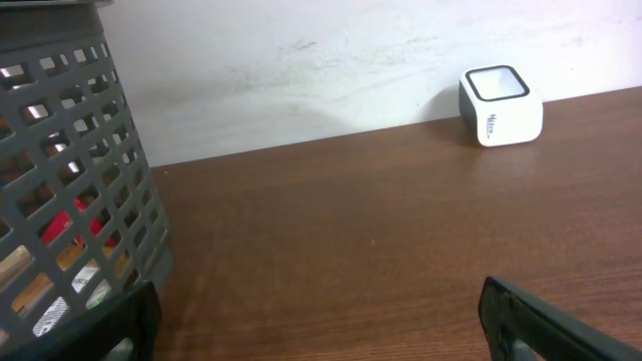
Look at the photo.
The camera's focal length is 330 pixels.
Operator: what depth is the spot at column 266, row 140 at
Use cm. No need to be exact.
Robot: 65 cm.
Operator: What's the distance from my viewpoint to the spot at column 157, row 273 (cm)? No need to be exact.
Robot: 35 cm.
Operator: Can you tell me which is farther away, the spot at column 583, row 127 or the spot at column 578, row 218?
Robot: The spot at column 583, row 127.
Operator: How far into the scene is the spot at column 120, row 278, counting from the camera (cm)? No need to be exact.
Robot: 28 cm.
Operator: Nearer to camera: the spot at column 474, row 275, or the spot at column 453, row 58?
Robot: The spot at column 474, row 275.
